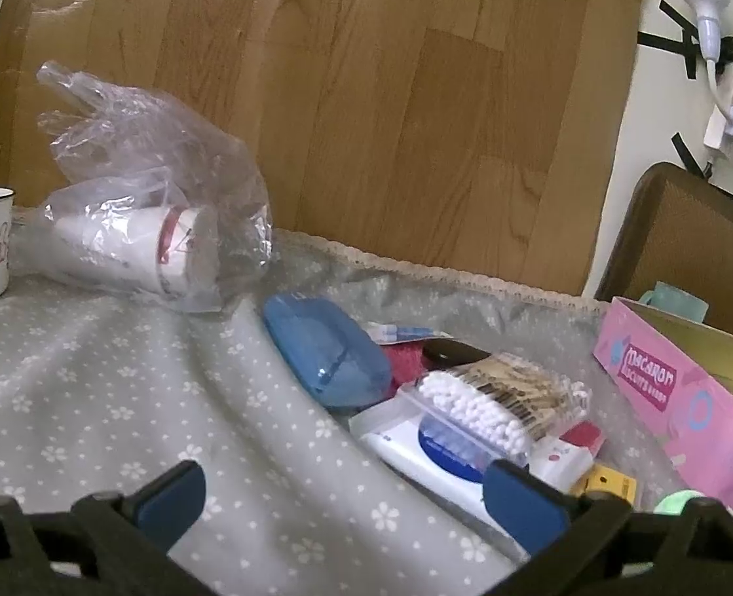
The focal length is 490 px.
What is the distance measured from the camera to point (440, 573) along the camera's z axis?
162 millimetres

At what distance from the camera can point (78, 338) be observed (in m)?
0.271

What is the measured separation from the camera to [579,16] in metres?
0.454

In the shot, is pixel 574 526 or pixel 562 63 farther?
pixel 562 63

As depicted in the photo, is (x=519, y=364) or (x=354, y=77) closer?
(x=519, y=364)

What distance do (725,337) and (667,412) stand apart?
282 millimetres

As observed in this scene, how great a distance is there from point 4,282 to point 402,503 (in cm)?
35.3

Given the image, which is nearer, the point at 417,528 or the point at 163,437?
the point at 417,528

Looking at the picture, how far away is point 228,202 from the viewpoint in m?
0.427

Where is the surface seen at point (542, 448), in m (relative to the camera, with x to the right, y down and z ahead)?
(0.085, 0.071, 0.216)

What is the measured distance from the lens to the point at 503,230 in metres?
0.536

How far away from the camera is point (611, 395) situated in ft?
1.299

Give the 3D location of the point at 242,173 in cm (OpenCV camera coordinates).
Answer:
(-11.3, -11.7, 43.3)

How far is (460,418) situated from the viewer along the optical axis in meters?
0.229

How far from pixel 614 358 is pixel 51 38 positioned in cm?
69.1

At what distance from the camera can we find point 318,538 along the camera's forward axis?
170mm

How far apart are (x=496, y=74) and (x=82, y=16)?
0.448 m
